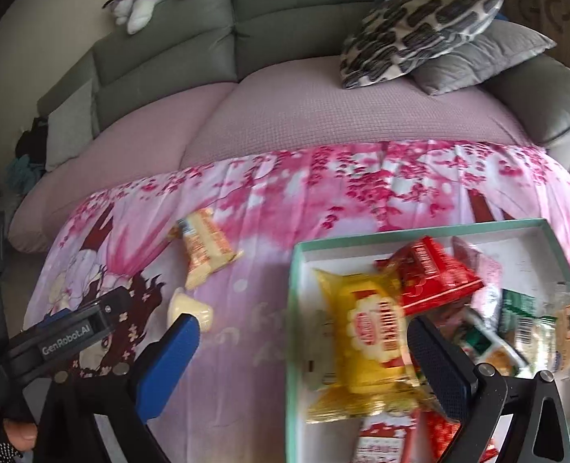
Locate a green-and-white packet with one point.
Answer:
[517,314]

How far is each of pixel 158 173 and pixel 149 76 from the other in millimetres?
675

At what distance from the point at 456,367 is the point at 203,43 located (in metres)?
1.09

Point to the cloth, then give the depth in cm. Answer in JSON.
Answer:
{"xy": [337, 183], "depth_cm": 30.2}

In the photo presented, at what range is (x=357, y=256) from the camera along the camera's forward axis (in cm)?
23.1

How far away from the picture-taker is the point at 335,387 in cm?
12.6

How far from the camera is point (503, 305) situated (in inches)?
5.40

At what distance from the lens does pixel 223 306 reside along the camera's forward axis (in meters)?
0.23

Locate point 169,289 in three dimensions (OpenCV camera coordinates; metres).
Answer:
(-0.135, 0.066, 0.262)

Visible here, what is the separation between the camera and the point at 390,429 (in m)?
0.12

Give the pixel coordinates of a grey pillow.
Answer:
(484, 57)

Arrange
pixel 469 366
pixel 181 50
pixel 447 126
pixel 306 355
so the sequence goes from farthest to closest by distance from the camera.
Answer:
pixel 181 50 > pixel 447 126 > pixel 306 355 > pixel 469 366

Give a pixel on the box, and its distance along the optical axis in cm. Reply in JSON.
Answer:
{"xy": [296, 281], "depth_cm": 20.8}

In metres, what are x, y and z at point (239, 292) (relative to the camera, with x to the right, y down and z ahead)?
(-0.045, 0.060, 0.240)

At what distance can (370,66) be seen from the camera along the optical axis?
39.5cm

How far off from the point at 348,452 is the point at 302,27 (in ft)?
3.30

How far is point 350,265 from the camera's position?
0.23 meters

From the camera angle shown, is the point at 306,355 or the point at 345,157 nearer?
the point at 306,355

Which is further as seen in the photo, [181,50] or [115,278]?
[181,50]

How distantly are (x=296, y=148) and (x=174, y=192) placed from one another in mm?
208

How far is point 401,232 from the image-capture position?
0.680ft
